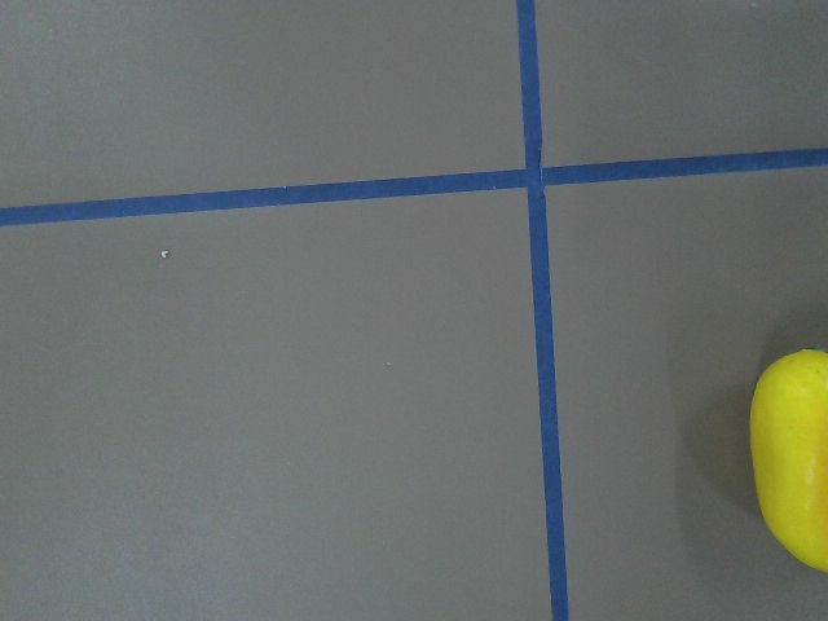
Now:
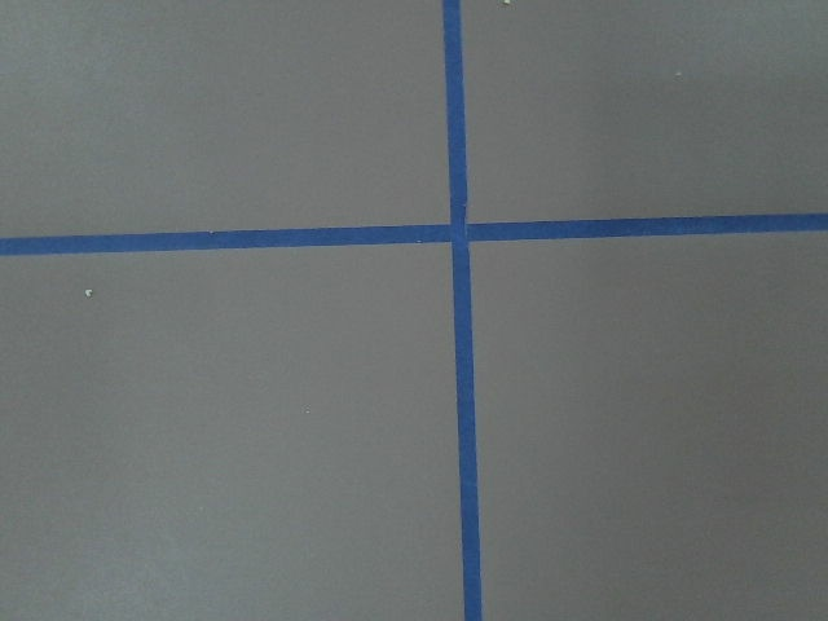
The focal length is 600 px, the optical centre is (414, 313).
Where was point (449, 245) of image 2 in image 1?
[524, 190]
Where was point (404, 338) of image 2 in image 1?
[482, 287]
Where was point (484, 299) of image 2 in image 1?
[562, 244]
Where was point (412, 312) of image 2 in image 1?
[489, 260]
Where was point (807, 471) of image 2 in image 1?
out of view
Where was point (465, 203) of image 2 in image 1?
[540, 147]
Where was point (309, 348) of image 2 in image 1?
[387, 301]
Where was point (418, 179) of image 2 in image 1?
[491, 123]
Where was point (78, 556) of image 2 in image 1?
[169, 512]
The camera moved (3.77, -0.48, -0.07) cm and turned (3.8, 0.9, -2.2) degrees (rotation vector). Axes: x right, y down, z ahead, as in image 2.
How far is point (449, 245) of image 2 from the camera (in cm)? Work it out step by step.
Match in image 1: (524, 190)
Lens distortion: small
Corrected for the turn = (524, 190) rotated by (-3.8, -0.9, 2.2) degrees = (517, 235)
Disparity in x = 517 − 449 = 68 px
Pixels from centre = 517 − 414 = 103 px
Depth = (focal length × move right − pixels from centre × move ahead) ÷ disparity = (600 × 3.77 − 103 × (-0.07)) ÷ 68 = (2262 − (-7.21)) ÷ 68 = 2269.21 ÷ 68 = 33.4 cm
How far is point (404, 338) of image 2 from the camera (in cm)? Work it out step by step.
Match in image 1: (482, 287)
Lens distortion: small
Corrected for the turn = (482, 287) rotated by (-3.8, -0.9, 2.2) degrees = (473, 329)
Disparity in x = 473 − 404 = 69 px
Pixels from centre = 473 − 414 = 59 px
Depth = (focal length × move right − pixels from centre × move ahead) ÷ disparity = (600 × 3.77 − 59 × (-0.07)) ÷ 69 = (2262 − (-4.13)) ÷ 69 = 2266.13 ÷ 69 = 32.8 cm
